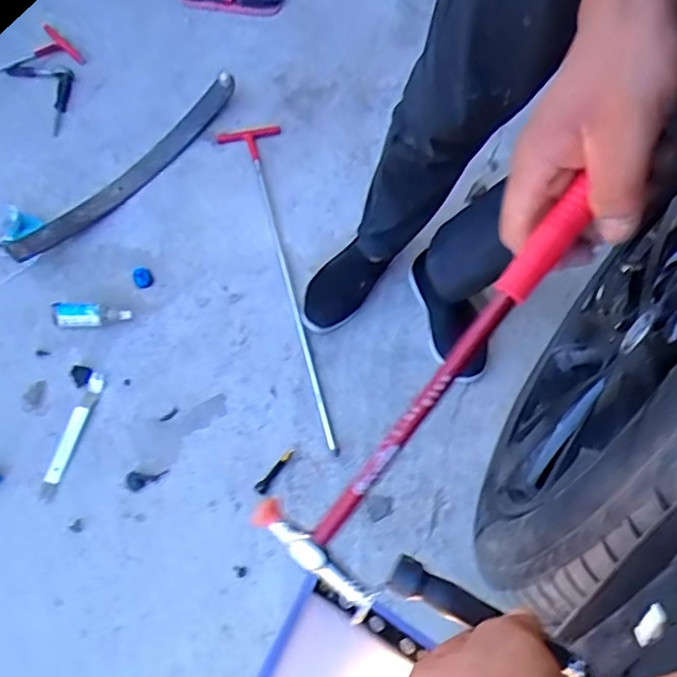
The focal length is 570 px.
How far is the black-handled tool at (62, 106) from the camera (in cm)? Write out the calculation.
Edge pixels: (59, 70), (57, 136)
Real span parallel to the image plane ≈ 14.5 cm
Span in pixels = √((59 - 57)² + (136 - 70)²) = 66 px
Depth = focal length × real span / span in pixels = 570 × 14.5 / 66 = 125.2 cm
